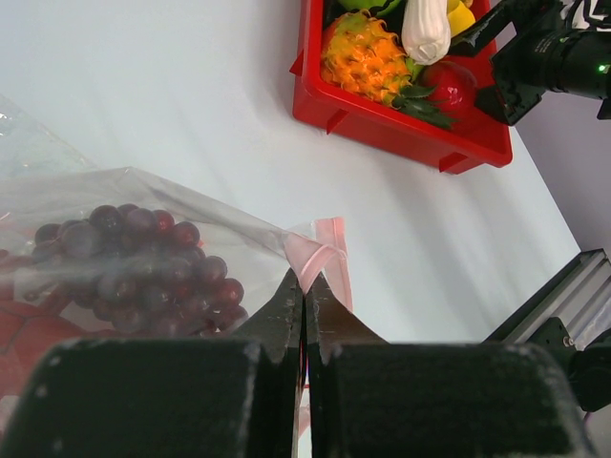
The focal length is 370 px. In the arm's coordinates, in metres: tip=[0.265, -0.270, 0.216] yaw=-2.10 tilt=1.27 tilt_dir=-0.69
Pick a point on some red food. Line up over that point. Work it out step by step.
Red food: pixel (454, 83)
Where the gripper would land: (207, 323)
Offset right in the image ≈ 0.263 m
Offset up in the image ≈ 0.294 m
Image right, in the arm's axes = (cos(yaw), sin(yaw)) = (cos(-2.10), sin(-2.10)) = (-0.505, -0.863)
Image up, in the arm's axes = (-sin(yaw), cos(yaw)) = (0.863, -0.505)
Move = offset right × image right + offset up × image up = 0.263 × (-0.505, -0.863) + 0.294 × (0.863, -0.505) = (0.121, -0.375) m
New position = tip + move = (0.265, -0.270) + (0.121, -0.375) = (0.386, -0.645) m
Distance to move = √(0.121² + (-0.375)²) = 0.394 m
Lined up already (within 0.02 m)? 0.394 ≥ 0.02, so no
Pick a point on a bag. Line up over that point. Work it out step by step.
Bag: pixel (119, 252)
Where the gripper would land: (207, 323)
Offset right in the image ≈ -0.075 m
Offset up in the image ≈ 0.050 m
Image right, in the arm's axes = (cos(yaw), sin(yaw)) = (cos(-2.10), sin(-2.10)) = (-0.505, -0.863)
Image up, in the arm's axes = (-sin(yaw), cos(yaw)) = (0.863, -0.505)
Move = offset right × image right + offset up × image up = -0.075 × (-0.505, -0.863) + 0.050 × (0.863, -0.505) = (0.081, 0.039) m
New position = tip + move = (0.265, -0.270) + (0.081, 0.039) = (0.346, -0.231) m
Distance to move = √(0.081² + 0.039²) = 0.090 m
Lined up already (within 0.02 m)? 0.090 ≥ 0.02, so no
